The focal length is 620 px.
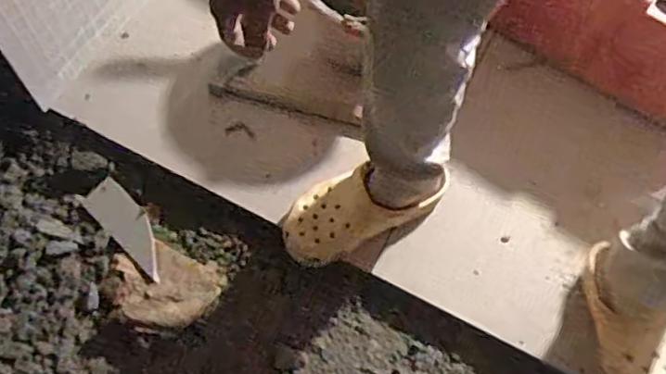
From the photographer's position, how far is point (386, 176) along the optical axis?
87.7 cm

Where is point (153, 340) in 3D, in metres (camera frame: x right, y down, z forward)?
(-0.244, 0.208, 0.843)

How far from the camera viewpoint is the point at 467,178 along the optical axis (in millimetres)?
938

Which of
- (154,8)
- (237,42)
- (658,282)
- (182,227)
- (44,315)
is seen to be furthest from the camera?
(154,8)

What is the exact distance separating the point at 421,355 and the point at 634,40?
56.0 centimetres

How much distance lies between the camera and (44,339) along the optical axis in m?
0.824

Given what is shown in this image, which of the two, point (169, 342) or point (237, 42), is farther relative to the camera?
point (169, 342)

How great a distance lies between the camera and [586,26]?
0.934 metres

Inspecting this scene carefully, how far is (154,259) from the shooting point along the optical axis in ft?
2.893

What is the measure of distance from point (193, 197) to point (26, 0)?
35.1 cm

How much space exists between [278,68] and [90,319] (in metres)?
0.471

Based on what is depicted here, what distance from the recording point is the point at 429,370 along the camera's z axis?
33.47 inches

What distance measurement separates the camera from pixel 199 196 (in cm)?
95.7

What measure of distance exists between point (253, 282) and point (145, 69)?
432 mm

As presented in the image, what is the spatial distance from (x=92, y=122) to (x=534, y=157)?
0.699 metres

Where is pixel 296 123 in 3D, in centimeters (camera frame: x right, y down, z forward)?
(-5.9, -10.2, 99.2)

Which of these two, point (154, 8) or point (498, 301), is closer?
point (498, 301)

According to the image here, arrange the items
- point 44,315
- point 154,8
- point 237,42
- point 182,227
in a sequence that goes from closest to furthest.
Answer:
point 237,42 → point 44,315 → point 182,227 → point 154,8

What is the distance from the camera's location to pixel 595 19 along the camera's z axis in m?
0.931

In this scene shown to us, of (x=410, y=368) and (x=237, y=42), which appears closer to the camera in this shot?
(x=237, y=42)

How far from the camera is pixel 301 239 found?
0.858m

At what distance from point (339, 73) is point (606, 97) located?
0.412 meters

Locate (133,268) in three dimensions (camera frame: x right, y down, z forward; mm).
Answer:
(-279, 113, 867)
